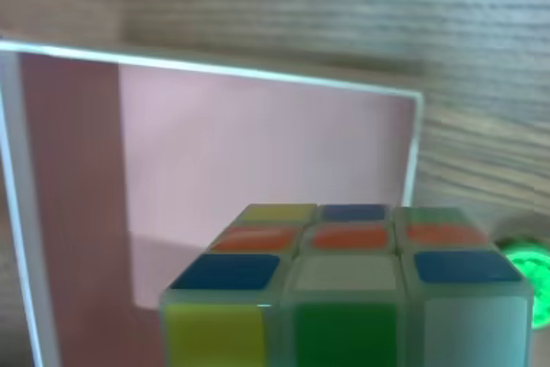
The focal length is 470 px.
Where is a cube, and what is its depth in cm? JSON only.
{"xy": [344, 314], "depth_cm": 6.9}
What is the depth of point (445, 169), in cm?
28.2
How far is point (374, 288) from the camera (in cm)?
7.2
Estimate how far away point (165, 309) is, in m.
0.070
